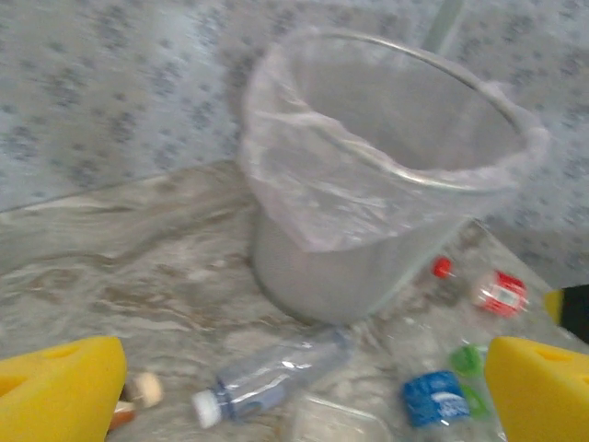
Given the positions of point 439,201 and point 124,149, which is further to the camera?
point 124,149

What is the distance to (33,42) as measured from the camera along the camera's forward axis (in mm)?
360

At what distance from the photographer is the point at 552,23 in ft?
1.919

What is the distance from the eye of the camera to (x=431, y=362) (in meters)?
0.476

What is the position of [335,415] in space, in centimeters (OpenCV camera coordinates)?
(4.1, 21.7, 40.0)

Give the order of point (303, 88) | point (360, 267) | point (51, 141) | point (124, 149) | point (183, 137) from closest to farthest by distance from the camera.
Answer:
point (360, 267), point (303, 88), point (51, 141), point (124, 149), point (183, 137)

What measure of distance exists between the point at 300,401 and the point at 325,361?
0.169 feet

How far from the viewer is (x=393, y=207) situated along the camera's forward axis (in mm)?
283

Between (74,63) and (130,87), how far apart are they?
0.067 metres

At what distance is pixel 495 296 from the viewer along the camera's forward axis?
52.1 cm

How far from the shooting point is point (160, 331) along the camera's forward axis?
414 mm

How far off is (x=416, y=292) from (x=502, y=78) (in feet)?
1.441

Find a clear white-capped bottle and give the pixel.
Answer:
[267, 378]

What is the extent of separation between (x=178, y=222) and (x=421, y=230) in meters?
0.353

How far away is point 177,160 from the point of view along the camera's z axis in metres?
0.579

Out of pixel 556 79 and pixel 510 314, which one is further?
pixel 556 79

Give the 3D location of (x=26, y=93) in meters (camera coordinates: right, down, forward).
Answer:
(-0.296, -0.139, 0.387)

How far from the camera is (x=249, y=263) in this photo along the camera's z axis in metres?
0.508
